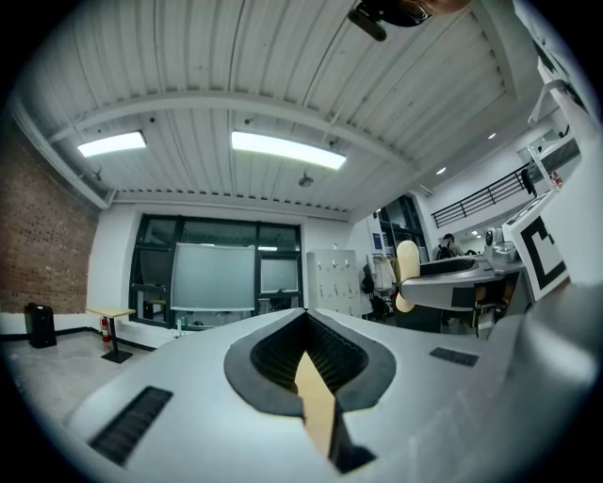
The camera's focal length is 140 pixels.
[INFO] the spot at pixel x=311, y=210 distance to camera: 3.23 m
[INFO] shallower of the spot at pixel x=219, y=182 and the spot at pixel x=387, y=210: the spot at pixel x=219, y=182
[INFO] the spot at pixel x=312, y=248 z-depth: 3.06 m
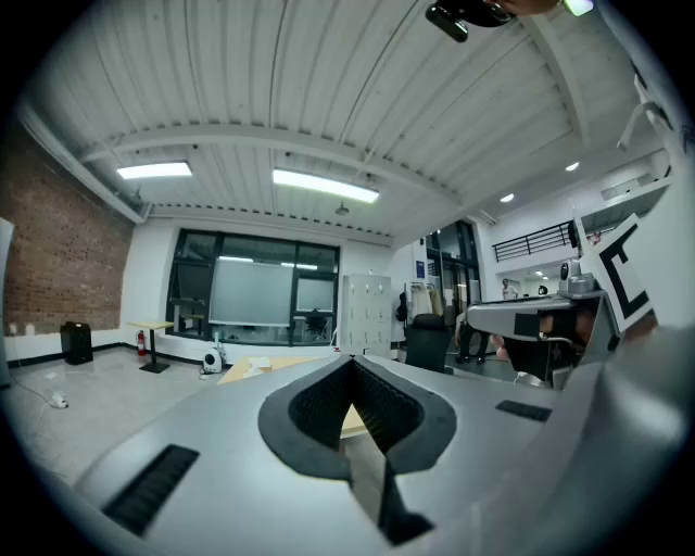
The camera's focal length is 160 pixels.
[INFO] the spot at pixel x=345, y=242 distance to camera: 3.78 m
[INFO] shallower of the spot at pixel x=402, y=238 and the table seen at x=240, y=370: the table seen at x=240, y=370
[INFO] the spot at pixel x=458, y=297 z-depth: 4.91 m
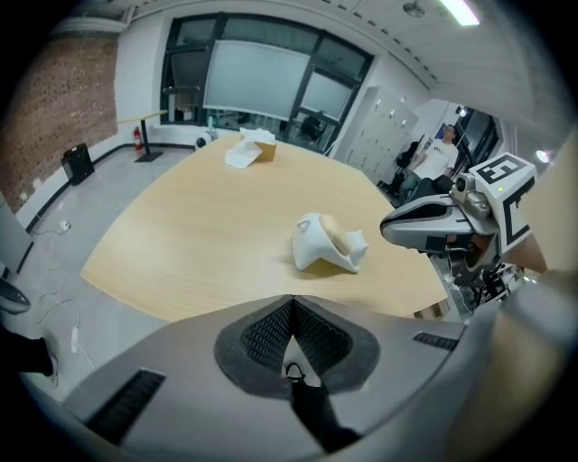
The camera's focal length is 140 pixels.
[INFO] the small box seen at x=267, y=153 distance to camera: 0.49 m
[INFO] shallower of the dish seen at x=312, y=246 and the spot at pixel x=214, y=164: the dish seen at x=312, y=246
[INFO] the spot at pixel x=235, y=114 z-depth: 2.01 m
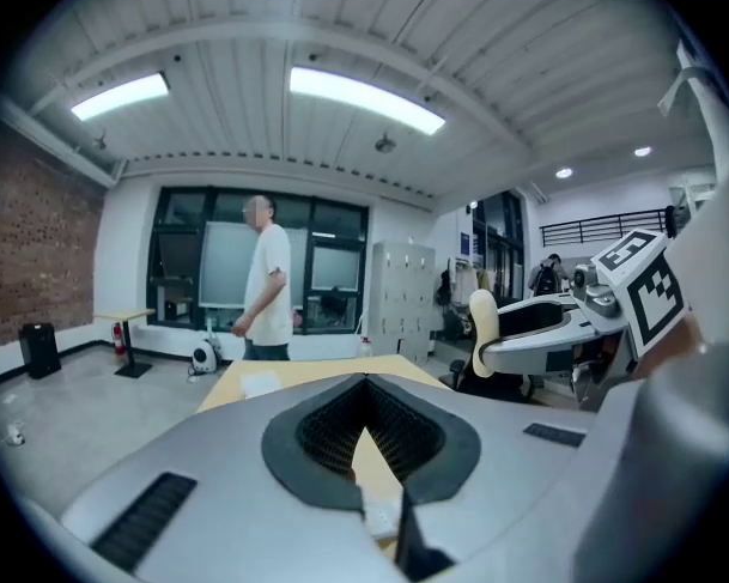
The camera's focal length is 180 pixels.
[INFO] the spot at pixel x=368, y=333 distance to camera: 2.89 m
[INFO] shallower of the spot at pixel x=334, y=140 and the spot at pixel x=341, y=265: the spot at pixel x=334, y=140
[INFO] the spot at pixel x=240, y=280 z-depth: 2.40 m
